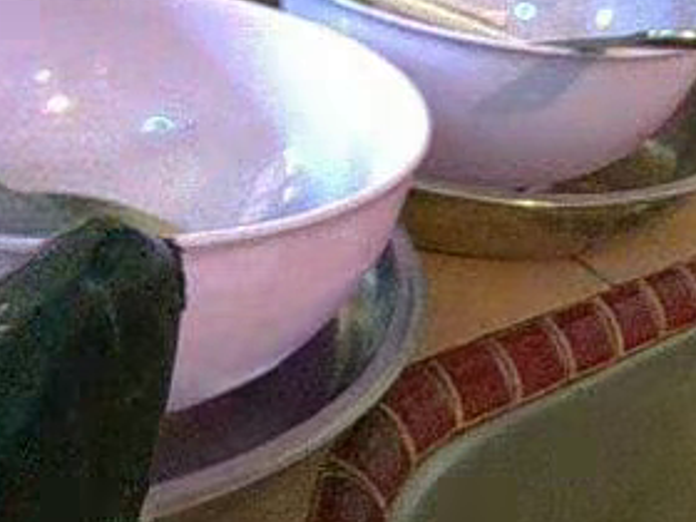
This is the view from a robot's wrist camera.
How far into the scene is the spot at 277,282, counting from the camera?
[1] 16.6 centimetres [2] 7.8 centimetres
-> 1
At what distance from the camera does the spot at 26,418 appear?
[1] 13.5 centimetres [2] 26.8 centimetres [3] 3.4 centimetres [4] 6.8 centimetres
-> 4
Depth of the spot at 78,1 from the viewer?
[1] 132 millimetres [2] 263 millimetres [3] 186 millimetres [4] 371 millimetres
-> 2
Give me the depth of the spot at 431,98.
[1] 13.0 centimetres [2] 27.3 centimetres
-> 2
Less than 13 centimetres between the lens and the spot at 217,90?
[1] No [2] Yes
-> 1
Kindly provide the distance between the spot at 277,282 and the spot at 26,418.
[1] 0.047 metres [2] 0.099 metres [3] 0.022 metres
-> 2
